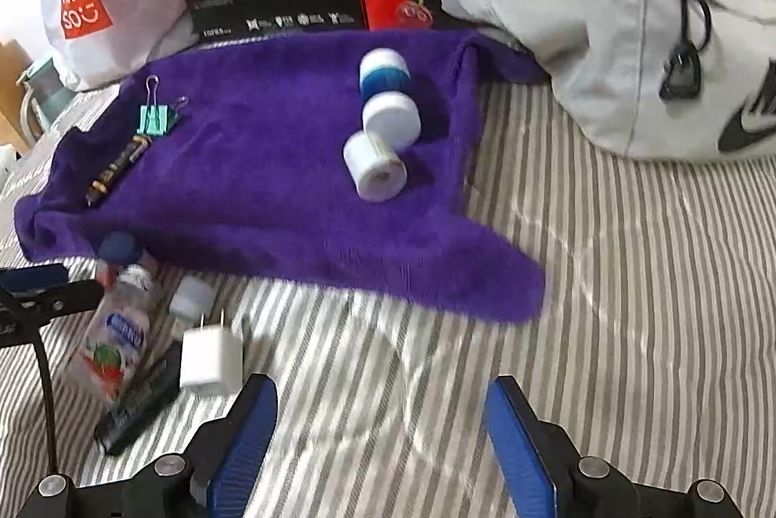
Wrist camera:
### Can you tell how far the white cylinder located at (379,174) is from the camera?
Its depth is about 23.0 centimeters.

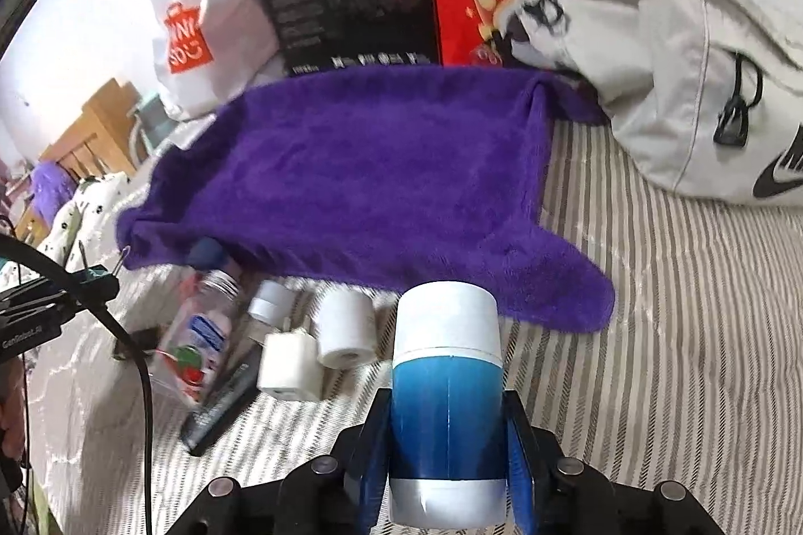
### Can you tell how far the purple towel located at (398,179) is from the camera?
Its depth is about 22.9 centimeters.

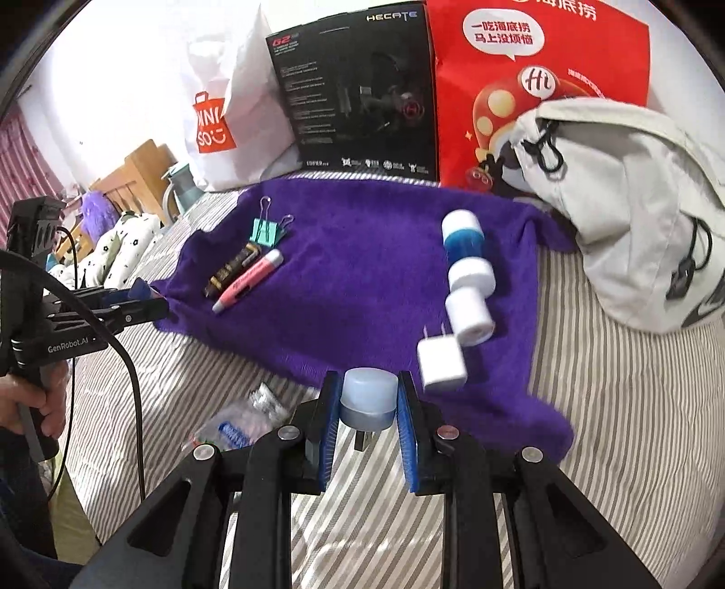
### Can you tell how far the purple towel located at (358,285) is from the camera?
Its depth is about 24.1 centimeters.

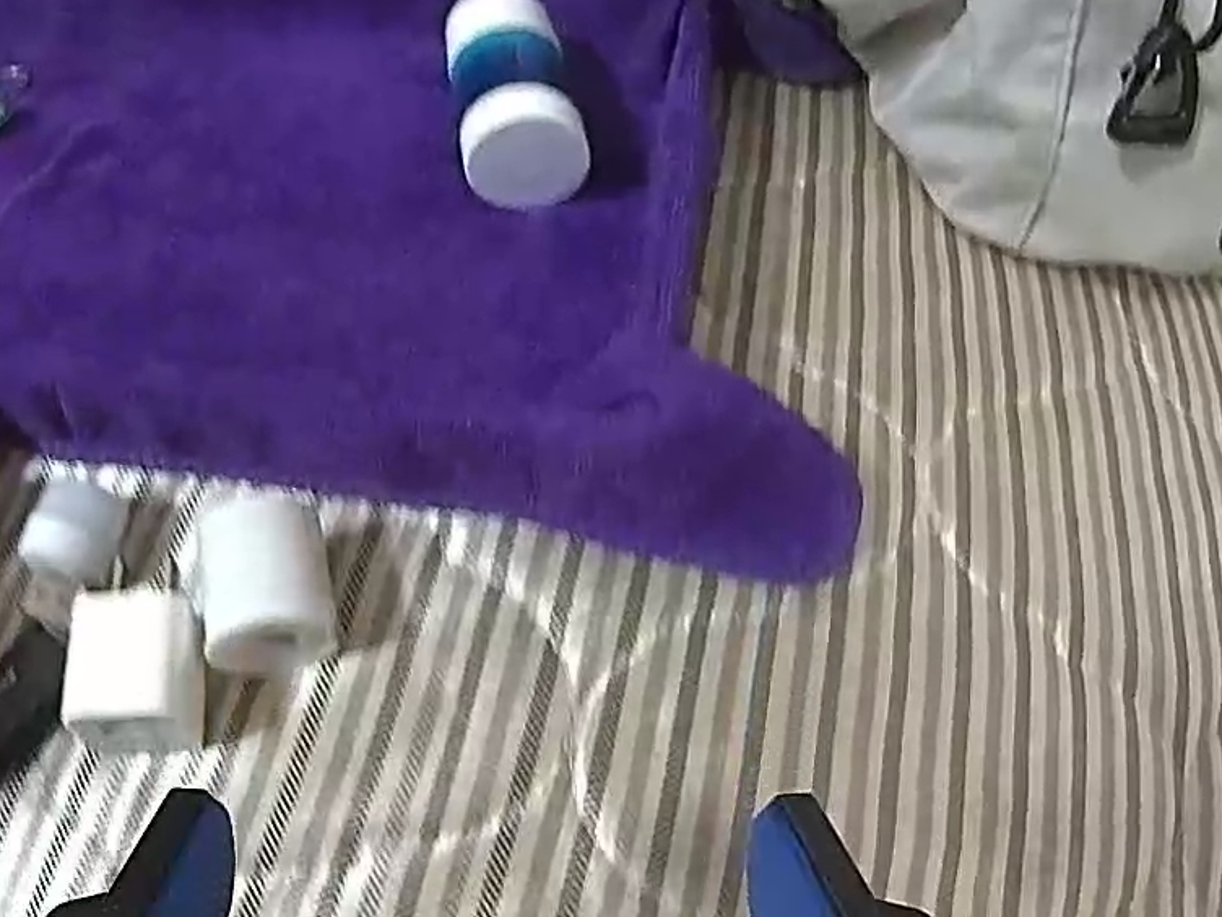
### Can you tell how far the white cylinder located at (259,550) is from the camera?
Its depth is about 20.8 centimeters.

